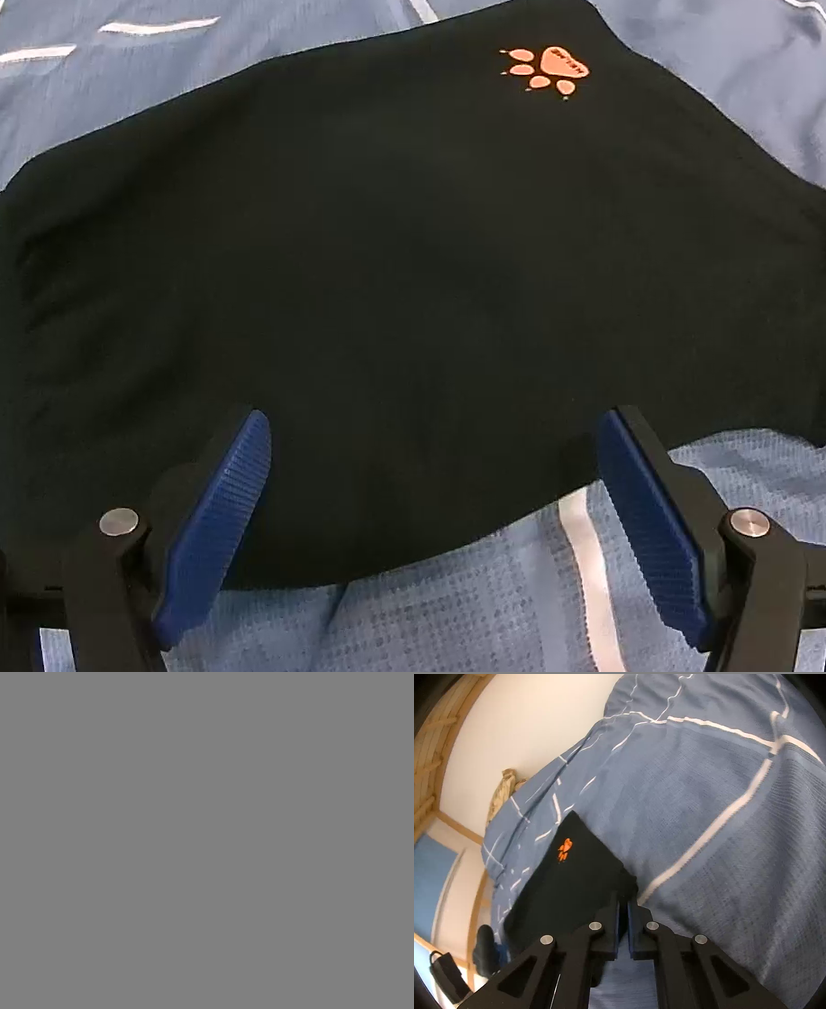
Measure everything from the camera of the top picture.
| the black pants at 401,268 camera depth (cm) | 16.5 |
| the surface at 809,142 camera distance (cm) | 21.9 |
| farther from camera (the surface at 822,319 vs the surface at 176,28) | surface at 176,28 |
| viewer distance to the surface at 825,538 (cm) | 12.5 |
